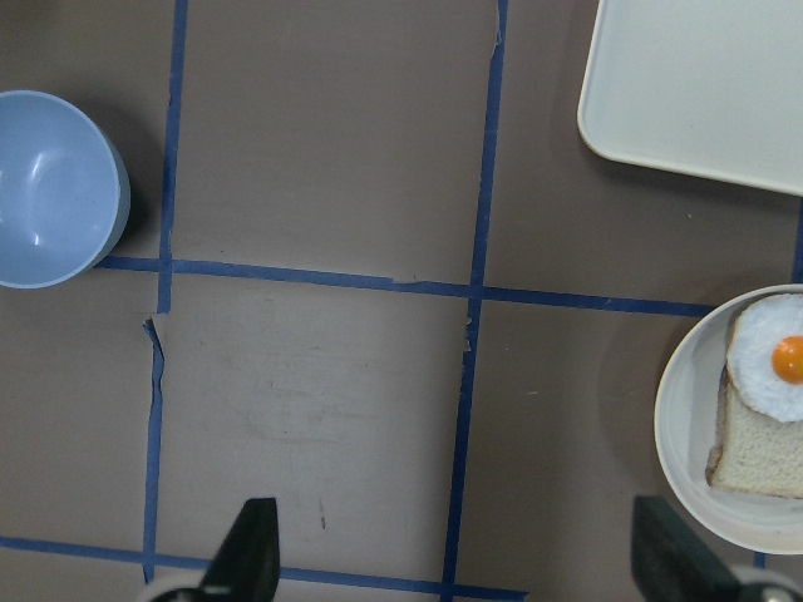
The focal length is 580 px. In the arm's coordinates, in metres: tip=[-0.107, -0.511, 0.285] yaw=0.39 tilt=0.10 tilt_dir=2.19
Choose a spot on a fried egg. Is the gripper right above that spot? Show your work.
Fried egg: pixel (765, 350)
Going straight down, the gripper lands at: (432, 370)
Offset right in the image ≈ 0.236 m
Offset up in the image ≈ 0.014 m
Image right, in the arm's axes = (cos(yaw), sin(yaw)) = (cos(0.39), sin(0.39)) = (0.925, 0.380)
Image up, in the arm's axes = (-sin(yaw), cos(yaw)) = (-0.380, 0.925)
Move = offset right * image right + offset up * image up = 0.236 * (0.925, 0.380) + 0.014 * (-0.380, 0.925) = (0.213, 0.103) m
Target = tip + move = (-0.107, -0.511) + (0.213, 0.103) = (0.106, -0.408) m
Distance to move = sqrt(0.213^2 + 0.103^2) = 0.237 m
Lined up (within 0.02 m)? 0.237 >= 0.02, so no
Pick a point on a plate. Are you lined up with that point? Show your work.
Plate: pixel (762, 523)
Going straight down, the gripper lands at: (432, 370)
Offset right in the image ≈ 0.247 m
Offset up in the image ≈ -0.120 m
Image right, in the arm's axes = (cos(yaw), sin(yaw)) = (cos(0.39), sin(0.39)) = (0.925, 0.380)
Image up, in the arm's axes = (-sin(yaw), cos(yaw)) = (-0.380, 0.925)
Move = offset right * image right + offset up * image up = 0.247 * (0.925, 0.380) + (-0.120) * (-0.380, 0.925) = (0.274, -0.017) m
Target = tip + move = (-0.107, -0.511) + (0.274, -0.017) = (0.167, -0.528) m
Distance to move = sqrt(0.274^2 + (-0.017)^2) = 0.275 m
Lined up (within 0.02 m)? 0.275 >= 0.02, so no
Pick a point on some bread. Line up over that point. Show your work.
Bread: pixel (757, 452)
Going straight down, the gripper lands at: (432, 370)
Offset right in the image ≈ 0.236 m
Offset up in the image ≈ -0.061 m
Image right, in the arm's axes = (cos(yaw), sin(yaw)) = (cos(0.39), sin(0.39)) = (0.925, 0.380)
Image up, in the arm's axes = (-sin(yaw), cos(yaw)) = (-0.380, 0.925)
Move = offset right * image right + offset up * image up = 0.236 * (0.925, 0.380) + (-0.061) * (-0.380, 0.925) = (0.241, 0.033) m
Target = tip + move = (-0.107, -0.511) + (0.241, 0.033) = (0.134, -0.478) m
Distance to move = sqrt(0.241^2 + 0.033^2) = 0.243 m
Lined up already (within 0.02 m)? 0.243 >= 0.02, so no
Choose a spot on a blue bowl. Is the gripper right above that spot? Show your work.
Blue bowl: pixel (65, 191)
Going straight down, the gripper lands at: (432, 370)
Offset right in the image ≈ -0.278 m
Offset up in the image ≈ 0.142 m
Image right, in the arm's axes = (cos(yaw), sin(yaw)) = (cos(0.39), sin(0.39)) = (0.925, 0.380)
Image up, in the arm's axes = (-sin(yaw), cos(yaw)) = (-0.380, 0.925)
Move = offset right * image right + offset up * image up = -0.278 * (0.925, 0.380) + 0.142 * (-0.380, 0.925) = (-0.311, 0.026) m
Target = tip + move = (-0.107, -0.511) + (-0.311, 0.026) = (-0.418, -0.485) m
Distance to move = sqrt((-0.311)^2 + 0.026^2) = 0.312 m
Lined up (within 0.02 m)? 0.312 >= 0.02, so no
